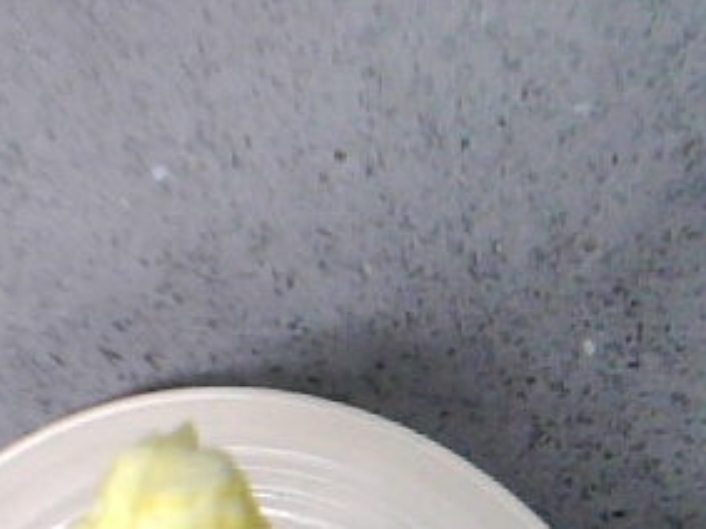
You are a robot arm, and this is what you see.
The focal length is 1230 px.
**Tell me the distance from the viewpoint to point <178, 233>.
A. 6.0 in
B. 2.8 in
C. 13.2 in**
C

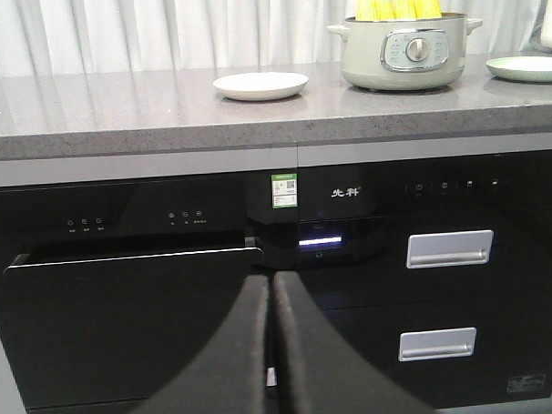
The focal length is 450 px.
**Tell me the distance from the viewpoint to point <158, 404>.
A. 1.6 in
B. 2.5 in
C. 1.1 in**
B

